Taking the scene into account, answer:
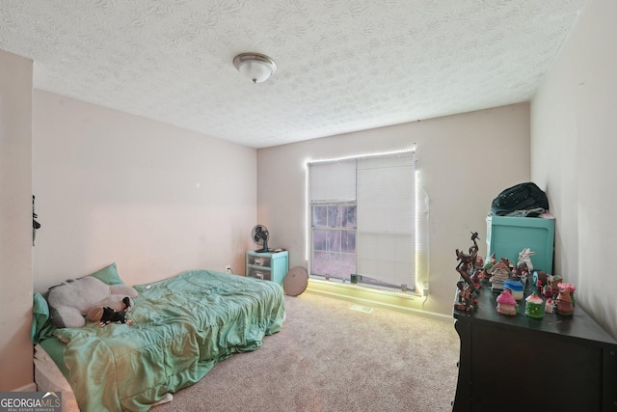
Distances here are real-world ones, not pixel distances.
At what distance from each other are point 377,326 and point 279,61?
2936 millimetres

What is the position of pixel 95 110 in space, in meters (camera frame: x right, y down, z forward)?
(-2.32, -1.04, 2.72)

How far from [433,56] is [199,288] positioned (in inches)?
127

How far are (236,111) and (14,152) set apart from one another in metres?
1.84

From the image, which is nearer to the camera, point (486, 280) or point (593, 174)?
point (593, 174)

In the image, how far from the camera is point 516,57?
1839 mm

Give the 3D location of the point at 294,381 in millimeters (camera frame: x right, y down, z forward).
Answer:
(-114, 1426, 2025)

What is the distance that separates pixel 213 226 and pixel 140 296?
1.48 m

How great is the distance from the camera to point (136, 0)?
1.31 meters

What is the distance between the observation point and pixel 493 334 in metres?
1.12

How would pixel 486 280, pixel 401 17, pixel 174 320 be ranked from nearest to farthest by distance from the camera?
pixel 401 17 < pixel 486 280 < pixel 174 320

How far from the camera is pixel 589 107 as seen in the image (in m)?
1.30

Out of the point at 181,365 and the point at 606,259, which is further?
the point at 181,365

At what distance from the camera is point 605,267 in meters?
1.14

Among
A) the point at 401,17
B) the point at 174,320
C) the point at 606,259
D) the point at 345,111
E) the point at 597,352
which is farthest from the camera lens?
the point at 345,111

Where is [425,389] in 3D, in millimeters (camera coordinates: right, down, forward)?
(911, 1424, 1938)

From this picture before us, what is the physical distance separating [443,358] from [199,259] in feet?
10.8

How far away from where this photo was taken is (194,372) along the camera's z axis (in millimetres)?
2049

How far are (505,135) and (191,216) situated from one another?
4.13 m

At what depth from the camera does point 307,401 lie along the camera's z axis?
1.82 metres

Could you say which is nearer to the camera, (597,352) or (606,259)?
(597,352)

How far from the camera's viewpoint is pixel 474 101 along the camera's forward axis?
2.67 m

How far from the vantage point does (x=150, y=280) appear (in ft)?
10.4
